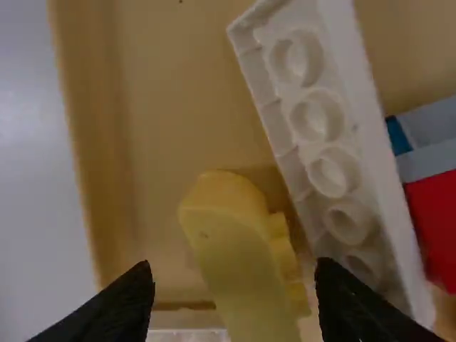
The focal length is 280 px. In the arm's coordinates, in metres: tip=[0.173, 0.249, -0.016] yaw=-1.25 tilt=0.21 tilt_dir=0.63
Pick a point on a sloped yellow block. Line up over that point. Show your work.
Sloped yellow block: pixel (233, 249)
Spot straight below the gripper: (235, 274)
Offset right in the image ≈ 0.000 m
Offset up in the image ≈ 0.020 m
Image right, in the arm's axes = (cos(yaw), sin(yaw)) = (cos(-1.25), sin(-1.25)) = (0.315, -0.949)
Image up, in the arm's axes = (-sin(yaw), cos(yaw)) = (0.949, 0.315)
Move = offset right * image right + offset up * image up = 0.000 * (0.315, -0.949) + 0.020 * (0.949, 0.315) = (0.019, 0.006) m
New position = tip + move = (0.173, 0.249) + (0.019, 0.006) = (0.192, 0.255) m
Distance to move = sqrt(0.019^2 + 0.006^2) = 0.01992 m
Lined up before the move (within 0.02 m)? 0.01992 < 0.02, so yes
